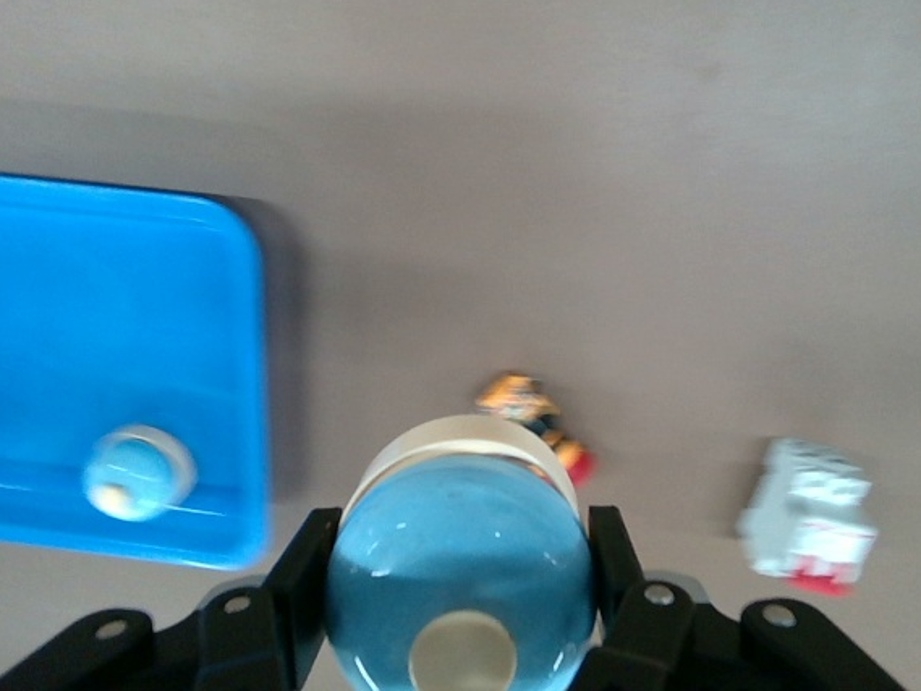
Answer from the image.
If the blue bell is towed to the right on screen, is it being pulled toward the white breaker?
Yes.

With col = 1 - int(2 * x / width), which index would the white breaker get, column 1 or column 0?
Column 0.

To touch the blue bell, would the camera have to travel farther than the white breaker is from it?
No.

